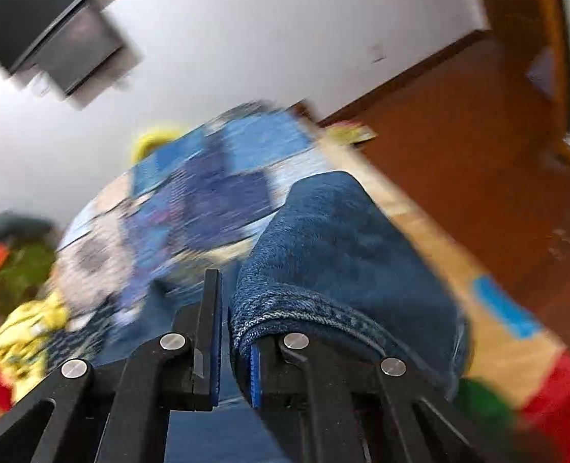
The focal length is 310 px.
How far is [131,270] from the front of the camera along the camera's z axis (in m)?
0.70

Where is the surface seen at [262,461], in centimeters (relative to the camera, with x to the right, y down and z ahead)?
(-1.1, 24.5, 26.7)

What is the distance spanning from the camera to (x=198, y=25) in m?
1.17

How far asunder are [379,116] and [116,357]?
62.89 inches

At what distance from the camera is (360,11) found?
1305 millimetres

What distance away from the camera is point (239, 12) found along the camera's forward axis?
118.3cm

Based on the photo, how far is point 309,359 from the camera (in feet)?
0.25

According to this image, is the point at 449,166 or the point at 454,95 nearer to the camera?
the point at 449,166

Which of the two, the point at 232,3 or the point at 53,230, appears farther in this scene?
the point at 53,230

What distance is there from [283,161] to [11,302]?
174.9 cm

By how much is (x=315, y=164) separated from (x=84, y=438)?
0.65 m

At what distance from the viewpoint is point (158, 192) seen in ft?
2.46

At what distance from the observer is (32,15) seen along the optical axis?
2.631ft

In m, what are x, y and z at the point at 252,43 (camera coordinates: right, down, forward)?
(-0.121, -0.890, 1.298)

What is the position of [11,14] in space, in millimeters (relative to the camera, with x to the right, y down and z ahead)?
(-1214, -1003, 749)

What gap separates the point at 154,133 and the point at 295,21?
0.92 metres

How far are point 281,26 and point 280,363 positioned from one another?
61.64 inches

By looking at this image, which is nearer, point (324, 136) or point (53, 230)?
point (324, 136)

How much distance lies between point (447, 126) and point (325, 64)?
0.69m

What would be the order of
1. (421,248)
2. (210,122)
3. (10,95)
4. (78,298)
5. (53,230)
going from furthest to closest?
(53,230)
(10,95)
(210,122)
(78,298)
(421,248)

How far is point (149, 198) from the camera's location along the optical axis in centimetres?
76.2

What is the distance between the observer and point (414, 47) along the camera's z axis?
4.926 ft

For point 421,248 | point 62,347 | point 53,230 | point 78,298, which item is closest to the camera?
point 421,248
